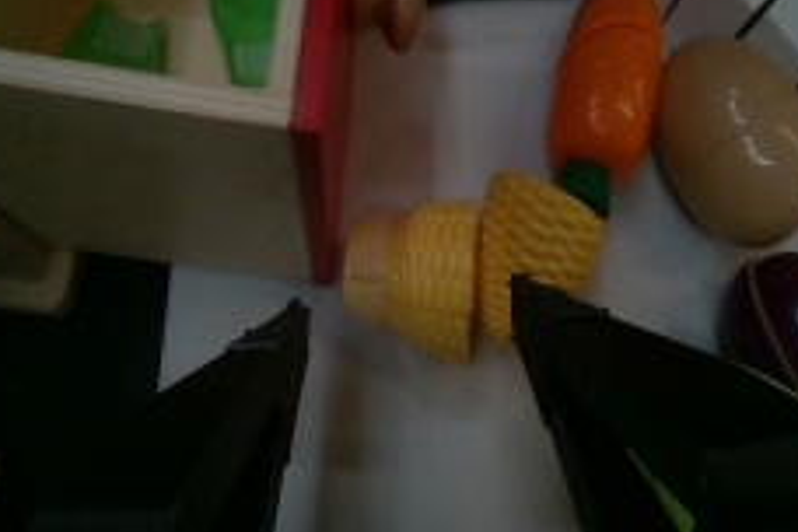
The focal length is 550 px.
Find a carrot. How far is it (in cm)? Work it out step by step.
Location: (607, 64)
Edge pixels: (561, 59), (657, 80)
Apparent size = sqrt((657 - 561)^2 + (80 - 59)^2) = 98 px
True size ≈ 3.0 cm
Distance = focal length * true size / apparent size = 550 * 3.0 / 98 = 16.8 cm
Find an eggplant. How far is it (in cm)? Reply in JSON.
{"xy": [796, 323], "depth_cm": 15.3}
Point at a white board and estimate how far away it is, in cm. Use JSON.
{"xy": [481, 512], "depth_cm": 16.7}
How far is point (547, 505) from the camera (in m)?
0.169
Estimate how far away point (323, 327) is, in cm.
18.0
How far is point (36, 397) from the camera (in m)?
0.171
